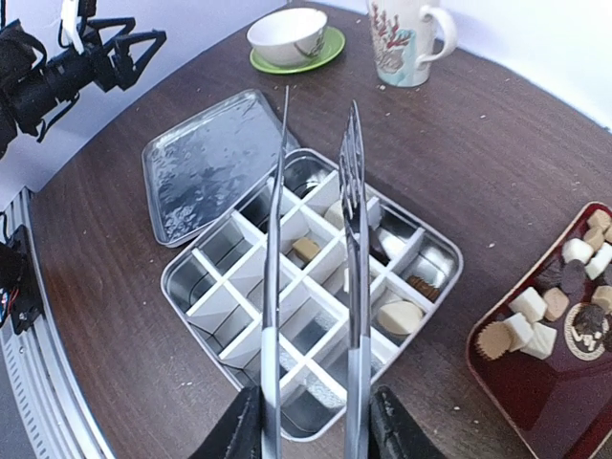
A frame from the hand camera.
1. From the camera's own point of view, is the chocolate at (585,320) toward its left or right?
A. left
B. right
B.
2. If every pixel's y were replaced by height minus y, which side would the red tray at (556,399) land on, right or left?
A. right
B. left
A.
